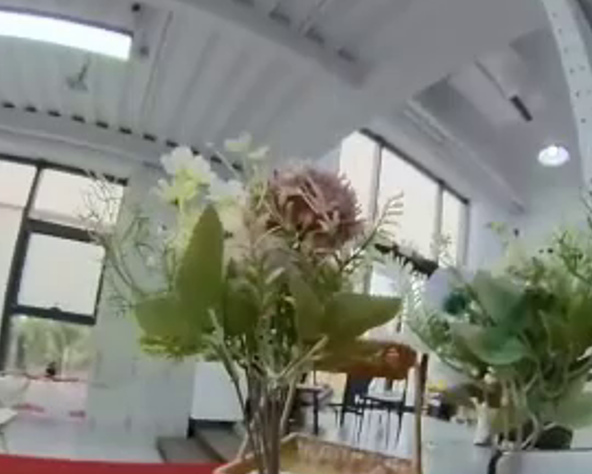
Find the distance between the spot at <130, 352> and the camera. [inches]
about 93.9in

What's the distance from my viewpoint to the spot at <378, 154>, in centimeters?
about 504.4cm

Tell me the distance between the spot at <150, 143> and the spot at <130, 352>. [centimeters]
about 206.0cm

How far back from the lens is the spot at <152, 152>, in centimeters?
about 328.8cm

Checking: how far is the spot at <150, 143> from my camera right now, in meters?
about 3.297m

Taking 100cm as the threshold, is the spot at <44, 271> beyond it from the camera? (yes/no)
yes

